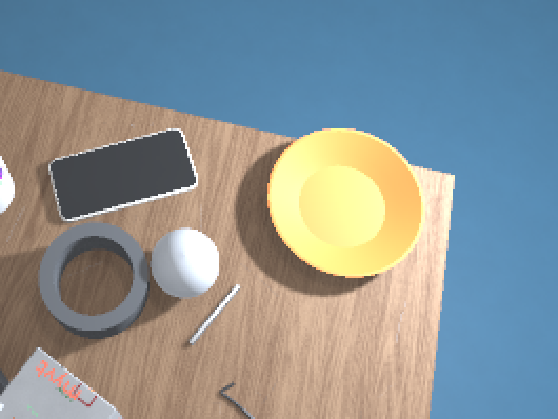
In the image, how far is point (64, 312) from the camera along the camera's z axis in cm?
68.4

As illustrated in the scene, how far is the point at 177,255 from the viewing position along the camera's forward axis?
2.292 feet

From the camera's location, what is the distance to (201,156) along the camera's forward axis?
31.65 inches

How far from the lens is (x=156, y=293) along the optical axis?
751mm

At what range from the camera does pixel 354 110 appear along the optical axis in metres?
1.692

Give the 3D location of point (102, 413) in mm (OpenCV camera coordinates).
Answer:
(-119, 137, 505)

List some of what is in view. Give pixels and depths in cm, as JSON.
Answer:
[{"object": "phone", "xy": [123, 175], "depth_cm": 77.5}]

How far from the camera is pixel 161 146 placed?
792mm

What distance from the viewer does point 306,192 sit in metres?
0.804

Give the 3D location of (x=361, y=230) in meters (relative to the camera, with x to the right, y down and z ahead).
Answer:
(0.082, 0.020, 0.800)

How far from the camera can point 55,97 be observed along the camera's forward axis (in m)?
0.800
